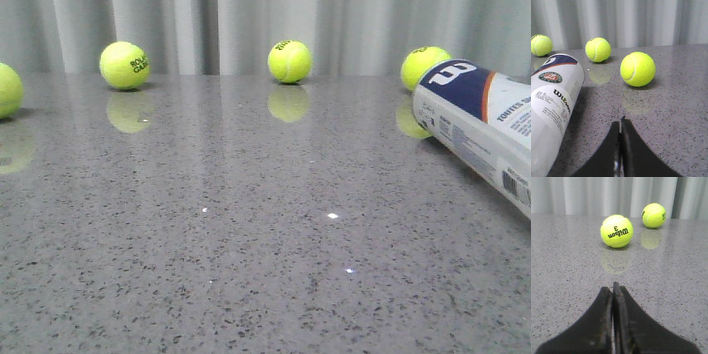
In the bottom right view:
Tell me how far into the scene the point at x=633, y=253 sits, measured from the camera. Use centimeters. It's about 36.0 cm away.
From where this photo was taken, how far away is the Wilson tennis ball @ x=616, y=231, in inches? Around 13.5 in.
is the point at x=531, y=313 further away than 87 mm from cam Yes
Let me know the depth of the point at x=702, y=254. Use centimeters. Maybe 36.8 cm.
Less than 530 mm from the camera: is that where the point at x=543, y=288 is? Yes
